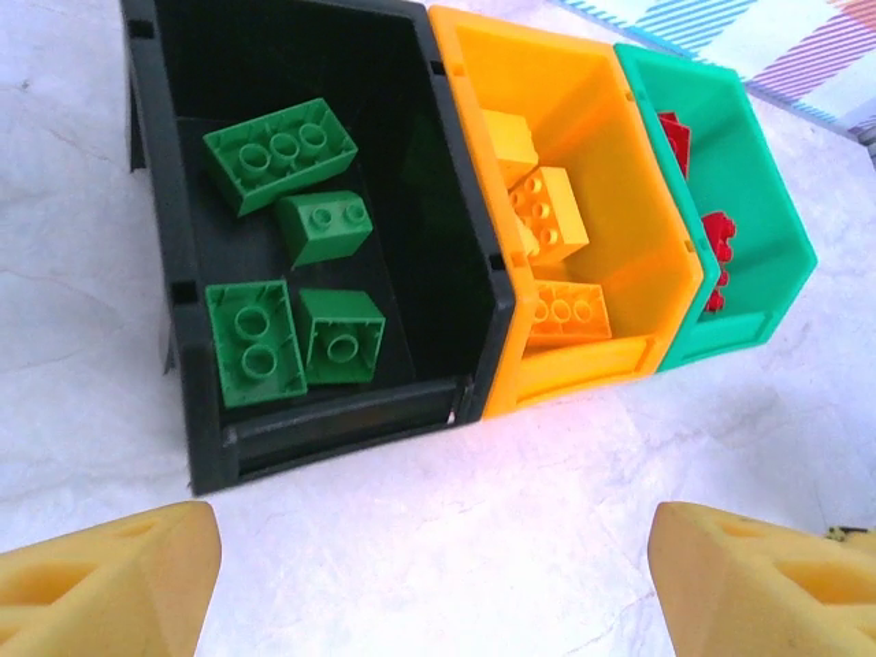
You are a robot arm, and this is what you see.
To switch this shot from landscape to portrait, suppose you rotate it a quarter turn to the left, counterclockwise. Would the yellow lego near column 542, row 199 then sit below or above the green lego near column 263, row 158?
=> Above.
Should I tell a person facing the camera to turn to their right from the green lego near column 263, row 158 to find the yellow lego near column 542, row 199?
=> No.
